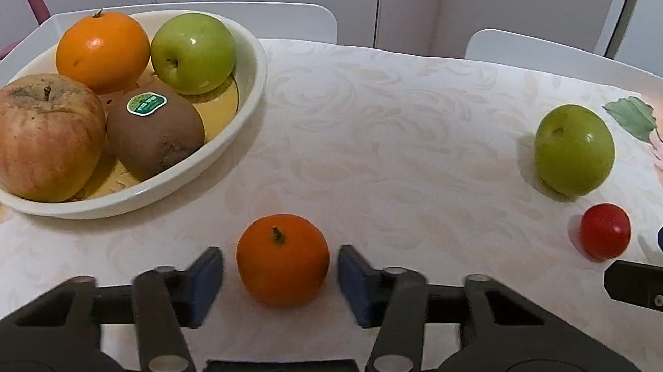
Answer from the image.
To reach the red tomato at pixel [606, 224], which vertical direction in the picture must the white bowl at pixel [250, 60] travel? down
To place the kiwi at the white bowl at pixel [250, 60], would a person move it down or up in the picture? up
Is the kiwi on the right-hand or left-hand side of the small orange at pixel [281, 256] in this picture? left
Imagine someone sliding the red tomato at pixel [606, 224] over to the white bowl at pixel [250, 60]. Right or left, in the image? left
For moving the kiwi to the small orange at pixel [281, 256], state the direction in the image: up or down. down
From this view, does the small orange at pixel [281, 256] appear narrower than 70 mm? (yes/no) yes
Destination is the white bowl at pixel [250, 60]. Moving the red tomato at pixel [606, 224] there: closer to the camera or farther from the camera? farther
